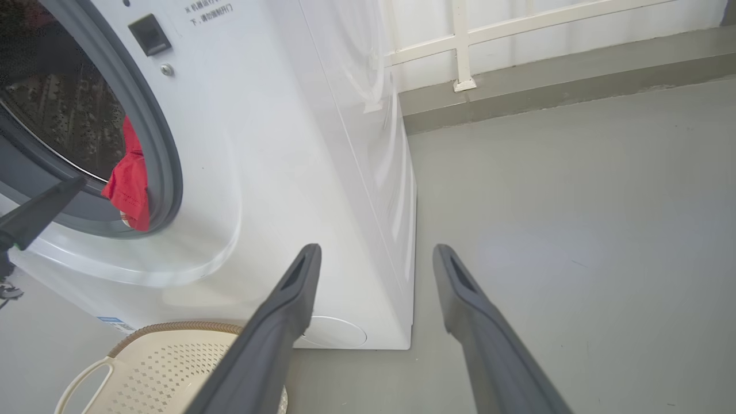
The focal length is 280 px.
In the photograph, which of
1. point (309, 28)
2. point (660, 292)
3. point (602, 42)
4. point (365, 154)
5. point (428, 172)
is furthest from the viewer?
point (602, 42)

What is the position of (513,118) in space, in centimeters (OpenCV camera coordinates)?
(40.6, -24.2, 77.6)

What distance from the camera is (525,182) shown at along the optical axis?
1.950 ft

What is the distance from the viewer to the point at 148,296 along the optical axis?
389 millimetres

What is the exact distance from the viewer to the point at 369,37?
355 mm

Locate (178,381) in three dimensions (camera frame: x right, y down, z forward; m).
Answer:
(-0.327, 0.305, 0.482)

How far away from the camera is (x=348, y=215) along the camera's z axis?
8.93 inches

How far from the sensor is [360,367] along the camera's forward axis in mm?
415

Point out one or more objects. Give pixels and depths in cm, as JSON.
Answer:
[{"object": "washing machine", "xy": [276, 144], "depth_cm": 19.2}]

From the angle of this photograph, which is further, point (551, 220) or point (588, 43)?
point (588, 43)

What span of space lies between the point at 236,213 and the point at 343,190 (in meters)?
0.106

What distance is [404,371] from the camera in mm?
393

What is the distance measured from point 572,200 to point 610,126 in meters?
0.277

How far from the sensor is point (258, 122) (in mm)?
183

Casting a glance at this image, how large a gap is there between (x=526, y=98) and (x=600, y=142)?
8.94 inches

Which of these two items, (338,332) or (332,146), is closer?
(332,146)

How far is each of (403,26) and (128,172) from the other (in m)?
0.767

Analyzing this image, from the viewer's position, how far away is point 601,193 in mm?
515
